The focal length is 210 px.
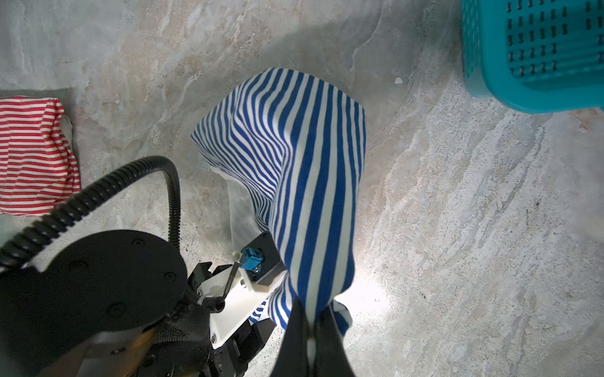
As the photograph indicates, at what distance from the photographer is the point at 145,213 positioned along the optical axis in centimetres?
32.9

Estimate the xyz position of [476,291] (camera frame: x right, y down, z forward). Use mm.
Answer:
(188, 113, 241)

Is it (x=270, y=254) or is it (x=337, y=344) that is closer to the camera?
(x=337, y=344)

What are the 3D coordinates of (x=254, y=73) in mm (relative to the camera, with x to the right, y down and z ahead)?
(-73, -137, 278)

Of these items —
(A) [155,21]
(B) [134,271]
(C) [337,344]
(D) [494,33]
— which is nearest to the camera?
(C) [337,344]

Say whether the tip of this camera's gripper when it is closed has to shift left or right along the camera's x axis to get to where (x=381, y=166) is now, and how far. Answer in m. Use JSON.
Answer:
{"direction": "right", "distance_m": 0.086}

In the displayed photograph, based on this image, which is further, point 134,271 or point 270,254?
point 270,254

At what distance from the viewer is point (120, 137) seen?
33.0 cm

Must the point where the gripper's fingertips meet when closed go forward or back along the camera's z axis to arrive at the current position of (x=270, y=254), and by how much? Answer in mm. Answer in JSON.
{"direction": "forward", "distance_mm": 87}

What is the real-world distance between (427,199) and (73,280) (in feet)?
0.933

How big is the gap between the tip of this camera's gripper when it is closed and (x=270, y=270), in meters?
0.089

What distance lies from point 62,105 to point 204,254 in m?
0.337

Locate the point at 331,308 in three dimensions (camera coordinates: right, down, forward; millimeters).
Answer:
(8, 44, 81)

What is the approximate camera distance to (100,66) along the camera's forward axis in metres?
0.329

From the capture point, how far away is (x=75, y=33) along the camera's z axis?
1.097 feet

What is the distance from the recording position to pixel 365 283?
0.872 feet

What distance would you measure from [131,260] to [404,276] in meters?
0.261

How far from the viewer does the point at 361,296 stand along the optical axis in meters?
0.268

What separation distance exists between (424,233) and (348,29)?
0.242 m

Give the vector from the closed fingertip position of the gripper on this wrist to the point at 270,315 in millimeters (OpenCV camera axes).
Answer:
(-22, 19, 27)

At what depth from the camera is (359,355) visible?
0.274m

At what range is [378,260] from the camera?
0.856ft

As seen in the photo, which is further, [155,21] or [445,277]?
[155,21]

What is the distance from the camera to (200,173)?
0.305 meters

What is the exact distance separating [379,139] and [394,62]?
0.271ft

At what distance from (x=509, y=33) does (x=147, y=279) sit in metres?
0.362

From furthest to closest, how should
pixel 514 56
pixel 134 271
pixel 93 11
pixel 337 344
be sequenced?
pixel 93 11 > pixel 514 56 > pixel 134 271 > pixel 337 344
